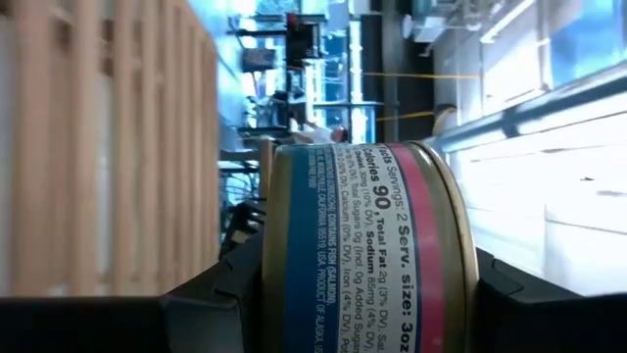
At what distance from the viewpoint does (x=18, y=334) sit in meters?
0.036

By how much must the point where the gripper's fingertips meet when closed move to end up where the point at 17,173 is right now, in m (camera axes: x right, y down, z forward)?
(-0.120, -0.021, 0.006)

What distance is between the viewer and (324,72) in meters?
4.554

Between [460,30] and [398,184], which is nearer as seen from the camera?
[398,184]

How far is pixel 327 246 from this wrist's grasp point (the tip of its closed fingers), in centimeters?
4.5

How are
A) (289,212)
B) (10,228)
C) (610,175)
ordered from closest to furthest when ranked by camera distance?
(289,212)
(10,228)
(610,175)

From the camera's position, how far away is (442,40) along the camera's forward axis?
464.4 centimetres

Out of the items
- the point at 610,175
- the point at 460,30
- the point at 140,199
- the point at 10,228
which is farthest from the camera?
the point at 460,30

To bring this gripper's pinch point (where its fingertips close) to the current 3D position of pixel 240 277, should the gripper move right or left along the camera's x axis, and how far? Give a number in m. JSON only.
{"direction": "left", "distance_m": 0.026}

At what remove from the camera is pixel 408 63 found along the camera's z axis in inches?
184.57

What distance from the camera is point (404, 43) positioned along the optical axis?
4683 mm

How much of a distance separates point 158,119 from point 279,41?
12.985 ft

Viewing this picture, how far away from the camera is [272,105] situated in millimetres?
3790

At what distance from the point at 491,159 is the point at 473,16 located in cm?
186.2

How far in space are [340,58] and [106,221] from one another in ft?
15.556

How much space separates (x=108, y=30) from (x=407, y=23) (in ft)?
17.147

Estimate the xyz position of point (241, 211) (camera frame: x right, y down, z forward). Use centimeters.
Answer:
(-6.4, 2.7, 27.1)

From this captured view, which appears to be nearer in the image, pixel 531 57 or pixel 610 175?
pixel 610 175

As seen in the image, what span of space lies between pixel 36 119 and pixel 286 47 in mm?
3868

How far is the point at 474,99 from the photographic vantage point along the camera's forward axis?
3979mm

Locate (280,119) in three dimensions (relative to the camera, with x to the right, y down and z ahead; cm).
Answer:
(-42.3, -71.3, 377.1)

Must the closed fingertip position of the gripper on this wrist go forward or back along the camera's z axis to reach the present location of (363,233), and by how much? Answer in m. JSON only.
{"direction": "back", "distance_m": 0.043}

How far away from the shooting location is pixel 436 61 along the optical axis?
15.506 ft

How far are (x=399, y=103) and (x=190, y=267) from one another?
15.586 ft

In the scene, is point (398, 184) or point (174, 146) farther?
point (174, 146)

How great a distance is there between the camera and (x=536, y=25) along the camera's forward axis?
295.7 centimetres

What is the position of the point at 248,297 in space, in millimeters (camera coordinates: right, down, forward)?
(-13, 23, 63)
